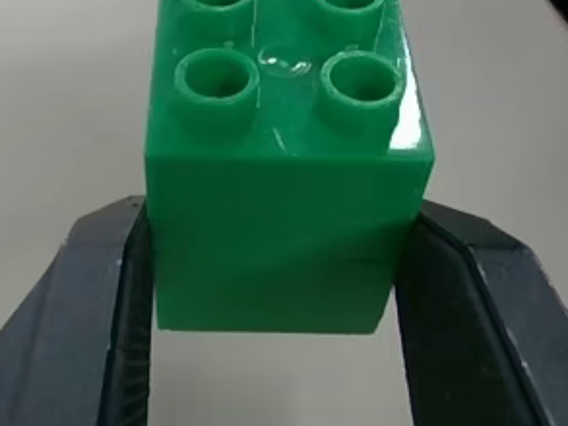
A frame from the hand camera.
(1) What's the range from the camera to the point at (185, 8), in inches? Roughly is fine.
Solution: Approximately 4 in
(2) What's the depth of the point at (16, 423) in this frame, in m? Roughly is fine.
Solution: Approximately 0.06 m
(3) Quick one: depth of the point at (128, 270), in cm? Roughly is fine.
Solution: Approximately 8 cm
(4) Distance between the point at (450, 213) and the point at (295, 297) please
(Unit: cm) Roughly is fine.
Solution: Approximately 2 cm
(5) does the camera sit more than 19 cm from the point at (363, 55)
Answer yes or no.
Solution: No
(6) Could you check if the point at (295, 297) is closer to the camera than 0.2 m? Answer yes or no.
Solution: Yes
